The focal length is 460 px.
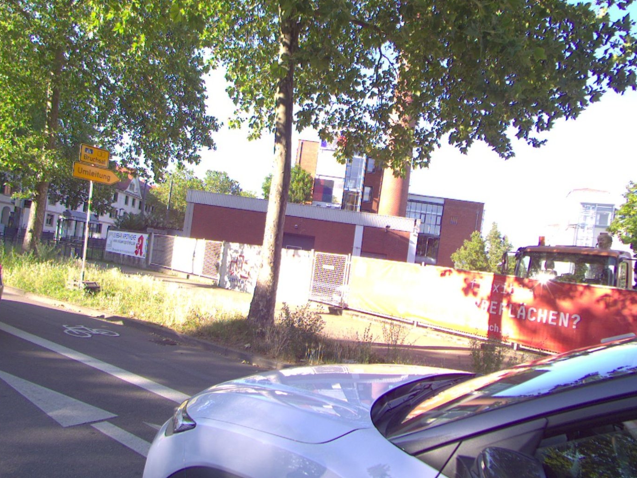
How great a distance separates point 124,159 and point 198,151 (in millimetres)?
3775

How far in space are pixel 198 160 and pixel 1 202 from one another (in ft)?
169

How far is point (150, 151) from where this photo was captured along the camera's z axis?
60.4 ft

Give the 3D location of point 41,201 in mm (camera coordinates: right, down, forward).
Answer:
(-9683, -1247, 15523)

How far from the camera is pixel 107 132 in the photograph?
60.2ft

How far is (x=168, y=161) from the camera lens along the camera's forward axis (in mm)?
19600

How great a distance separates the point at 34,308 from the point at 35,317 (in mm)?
1194

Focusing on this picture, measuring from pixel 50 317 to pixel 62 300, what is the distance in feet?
6.41

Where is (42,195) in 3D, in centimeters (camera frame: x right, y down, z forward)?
(-964, -146, 1551)

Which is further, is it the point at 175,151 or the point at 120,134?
the point at 175,151

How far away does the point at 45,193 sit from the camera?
15610 millimetres

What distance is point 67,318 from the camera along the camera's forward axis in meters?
8.09

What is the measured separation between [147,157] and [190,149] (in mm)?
2444

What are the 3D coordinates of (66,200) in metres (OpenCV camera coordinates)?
(-32.77, -4.74, 57.94)

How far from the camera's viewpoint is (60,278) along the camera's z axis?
11.6 metres

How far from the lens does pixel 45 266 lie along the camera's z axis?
12.6 metres

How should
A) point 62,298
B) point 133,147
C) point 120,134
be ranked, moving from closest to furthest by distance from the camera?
point 62,298
point 120,134
point 133,147

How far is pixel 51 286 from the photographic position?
10.3 m

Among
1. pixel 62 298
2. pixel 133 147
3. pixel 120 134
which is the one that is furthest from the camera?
pixel 133 147

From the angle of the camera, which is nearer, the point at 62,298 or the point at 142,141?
the point at 62,298

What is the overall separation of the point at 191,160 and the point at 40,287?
885cm

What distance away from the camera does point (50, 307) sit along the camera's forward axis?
360 inches
